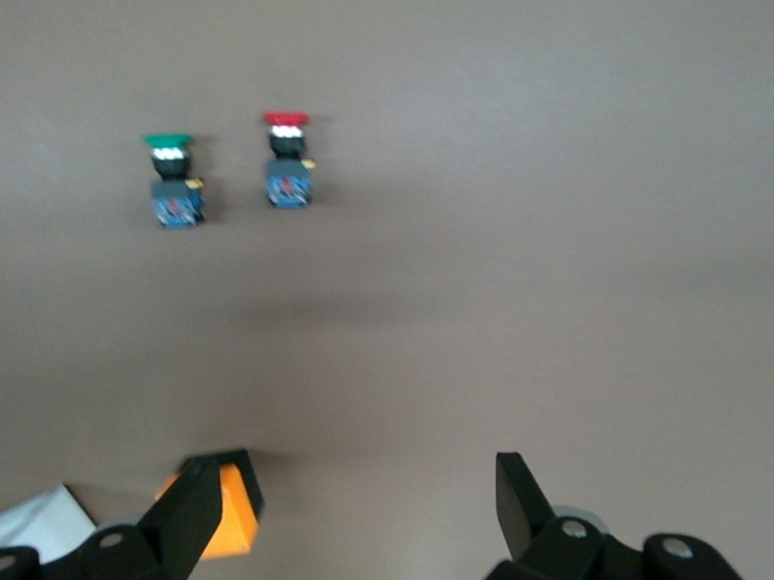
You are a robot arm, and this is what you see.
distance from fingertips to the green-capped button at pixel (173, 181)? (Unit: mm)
331 mm.
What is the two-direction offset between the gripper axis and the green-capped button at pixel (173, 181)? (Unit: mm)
Left: 172 mm and up: 126 mm.
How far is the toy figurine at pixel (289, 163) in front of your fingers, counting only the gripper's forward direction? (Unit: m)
0.249 m.
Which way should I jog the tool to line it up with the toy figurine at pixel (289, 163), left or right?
Left.
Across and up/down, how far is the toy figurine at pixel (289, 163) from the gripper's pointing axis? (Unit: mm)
Left: 71 mm and up: 140 mm.
